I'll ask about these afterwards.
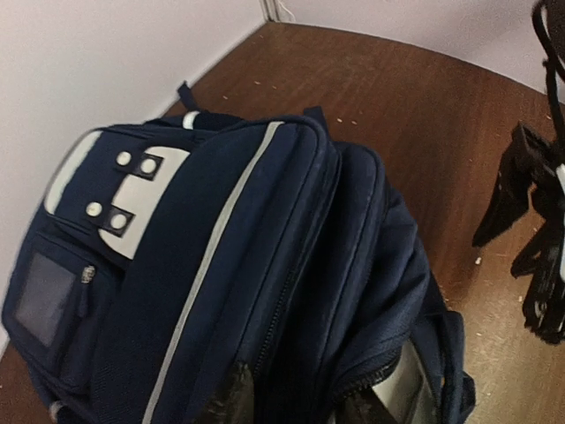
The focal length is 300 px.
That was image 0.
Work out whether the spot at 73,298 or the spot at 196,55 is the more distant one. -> The spot at 196,55.
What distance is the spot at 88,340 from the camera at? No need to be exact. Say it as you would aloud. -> One hundred ninety-five millimetres.
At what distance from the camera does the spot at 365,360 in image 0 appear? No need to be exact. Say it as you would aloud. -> Eighty millimetres.
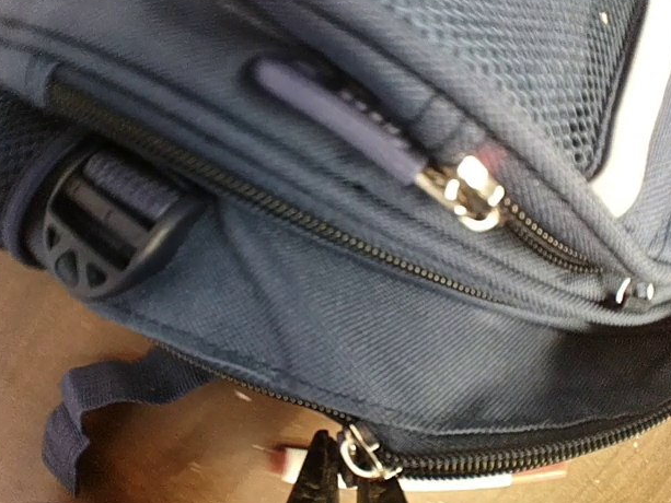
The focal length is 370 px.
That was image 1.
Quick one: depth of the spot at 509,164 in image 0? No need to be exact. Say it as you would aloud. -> One hundred fifty-seven millimetres.
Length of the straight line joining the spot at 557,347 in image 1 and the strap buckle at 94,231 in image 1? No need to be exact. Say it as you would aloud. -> One hundred six millimetres.
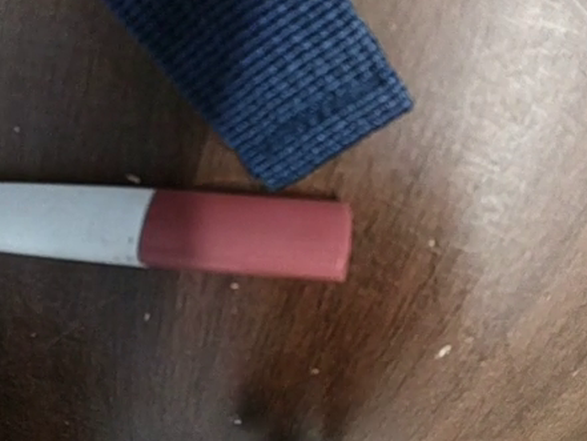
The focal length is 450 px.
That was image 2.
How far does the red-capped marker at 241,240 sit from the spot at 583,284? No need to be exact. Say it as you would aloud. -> Sixty-three millimetres.
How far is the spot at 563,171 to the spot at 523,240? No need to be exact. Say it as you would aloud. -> Fourteen millimetres.
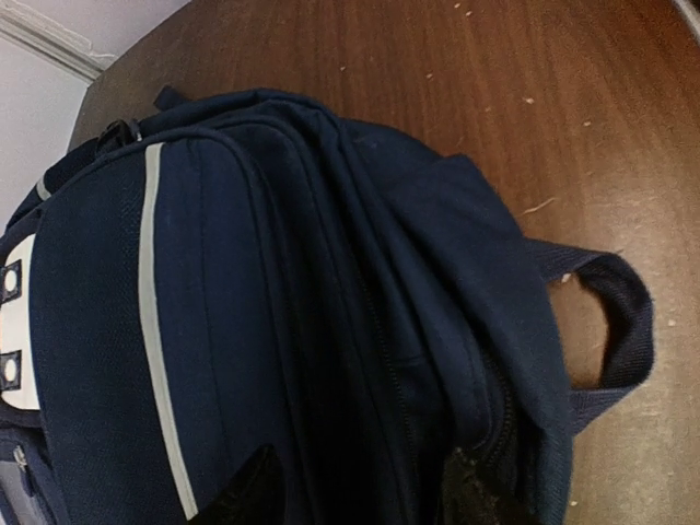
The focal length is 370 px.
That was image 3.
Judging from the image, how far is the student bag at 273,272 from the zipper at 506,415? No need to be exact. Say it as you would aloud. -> Eighty-three millimetres.
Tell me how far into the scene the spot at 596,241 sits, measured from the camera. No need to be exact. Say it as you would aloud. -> One hundred thirty-eight millimetres.
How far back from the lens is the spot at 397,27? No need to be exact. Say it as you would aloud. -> Two hundred two millimetres.
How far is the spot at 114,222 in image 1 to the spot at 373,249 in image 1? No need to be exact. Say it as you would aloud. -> Fifty-four millimetres.
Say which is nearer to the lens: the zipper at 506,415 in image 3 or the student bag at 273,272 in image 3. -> The zipper.
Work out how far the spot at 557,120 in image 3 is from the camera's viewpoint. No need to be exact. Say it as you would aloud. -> One hundred fifty-three millimetres.
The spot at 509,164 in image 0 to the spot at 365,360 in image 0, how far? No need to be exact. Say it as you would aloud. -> One hundred sixty-four millimetres.
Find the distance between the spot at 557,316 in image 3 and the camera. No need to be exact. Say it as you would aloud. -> One hundred forty-one millimetres.
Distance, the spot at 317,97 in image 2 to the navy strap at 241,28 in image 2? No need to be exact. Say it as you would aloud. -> Fourteen millimetres.
